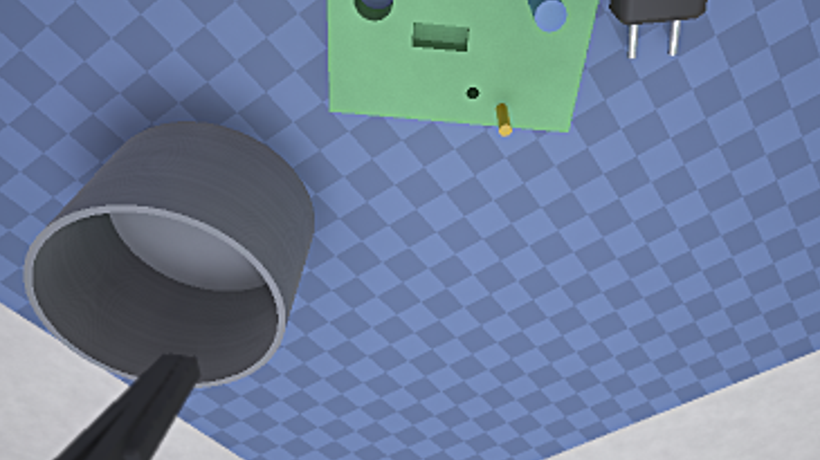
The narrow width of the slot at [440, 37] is 1 centimeter.
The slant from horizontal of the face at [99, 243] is 90 deg.
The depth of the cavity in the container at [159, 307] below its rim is 7 centimeters.
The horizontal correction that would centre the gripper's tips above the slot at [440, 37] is 2 centimeters.
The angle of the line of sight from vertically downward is 36 deg.
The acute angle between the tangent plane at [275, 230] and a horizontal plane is 90 deg.
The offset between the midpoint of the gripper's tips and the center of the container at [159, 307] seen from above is 19 centimeters.
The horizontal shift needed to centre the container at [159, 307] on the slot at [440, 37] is 17 centimeters.
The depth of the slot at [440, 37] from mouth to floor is 1 centimeter.
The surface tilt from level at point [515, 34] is 0 deg.
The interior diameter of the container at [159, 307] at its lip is 11 centimeters.
